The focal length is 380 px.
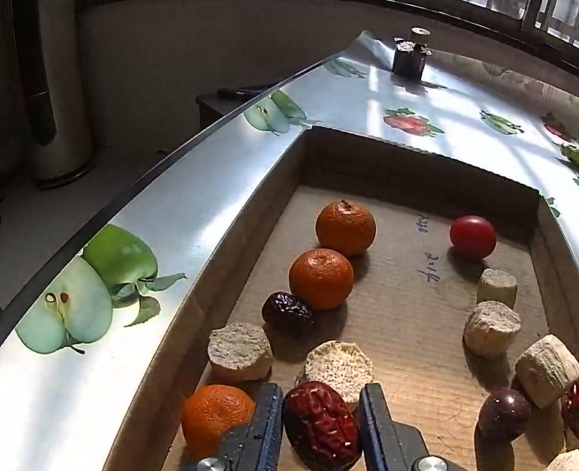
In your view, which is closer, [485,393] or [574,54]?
[485,393]

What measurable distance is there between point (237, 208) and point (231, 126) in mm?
88

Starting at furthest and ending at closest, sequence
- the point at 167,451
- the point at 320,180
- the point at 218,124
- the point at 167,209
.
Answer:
the point at 218,124 > the point at 320,180 > the point at 167,209 > the point at 167,451

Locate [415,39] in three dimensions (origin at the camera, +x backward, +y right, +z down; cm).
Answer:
(-56.8, 20.7, -35.0)

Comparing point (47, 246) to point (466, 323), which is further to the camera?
point (47, 246)

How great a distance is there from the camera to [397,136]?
0.393m

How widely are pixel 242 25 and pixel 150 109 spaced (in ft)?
2.032

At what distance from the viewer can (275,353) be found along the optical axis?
173 millimetres

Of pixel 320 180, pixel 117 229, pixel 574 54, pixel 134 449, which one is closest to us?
pixel 134 449

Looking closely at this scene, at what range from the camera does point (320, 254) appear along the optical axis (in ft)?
0.622

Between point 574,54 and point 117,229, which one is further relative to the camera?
point 574,54

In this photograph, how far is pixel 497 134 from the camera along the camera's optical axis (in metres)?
0.458

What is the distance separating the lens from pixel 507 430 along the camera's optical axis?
4.94 inches

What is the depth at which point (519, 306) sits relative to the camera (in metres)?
0.209

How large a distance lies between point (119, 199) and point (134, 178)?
1.562 meters

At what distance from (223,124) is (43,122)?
1.610 meters

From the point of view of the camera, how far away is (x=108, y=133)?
5.948 ft

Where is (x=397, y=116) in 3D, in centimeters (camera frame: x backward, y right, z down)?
(-44.6, 13.2, -15.4)

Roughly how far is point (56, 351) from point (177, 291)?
2.98 inches

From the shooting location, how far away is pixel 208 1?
128.0 centimetres

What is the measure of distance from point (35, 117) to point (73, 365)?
1758mm

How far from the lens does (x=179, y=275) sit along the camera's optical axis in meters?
0.210

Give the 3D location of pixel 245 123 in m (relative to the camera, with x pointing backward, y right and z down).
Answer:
(-0.326, -0.040, -0.101)
